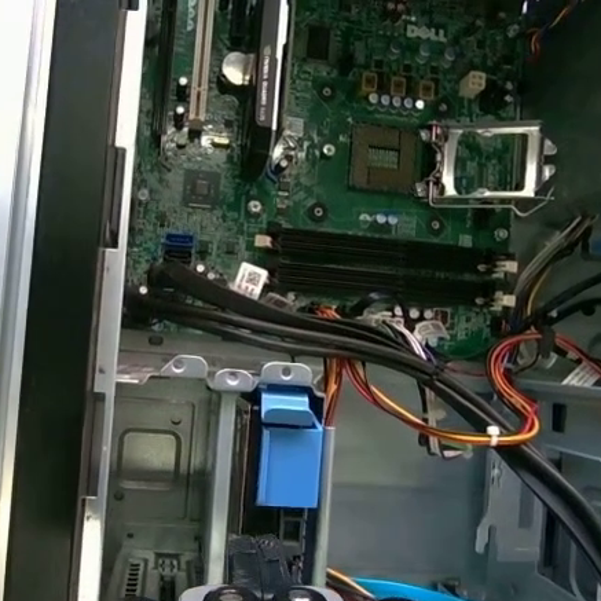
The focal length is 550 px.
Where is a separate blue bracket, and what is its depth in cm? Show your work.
Position in the image: (289, 471)
Edge pixels: (289, 506), (292, 388)
Size in pixels = sqrt((292 - 289)**2 + (506 - 388)**2) = 118 px
Physical size ~ 4.0 cm
Distance from the camera = focal length * physical size / size in pixels = 550 * 4.0 / 118 = 18.6 cm
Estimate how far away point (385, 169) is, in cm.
33.5
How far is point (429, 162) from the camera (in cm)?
33.9
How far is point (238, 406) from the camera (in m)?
0.188
